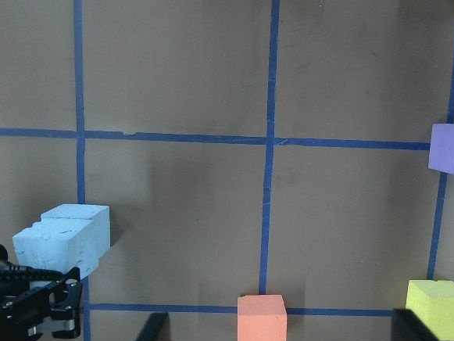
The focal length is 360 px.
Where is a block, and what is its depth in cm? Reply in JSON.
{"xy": [261, 313], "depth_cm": 46.3}
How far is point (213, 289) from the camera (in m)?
0.509
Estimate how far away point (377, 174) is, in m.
0.487
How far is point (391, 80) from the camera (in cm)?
46.7
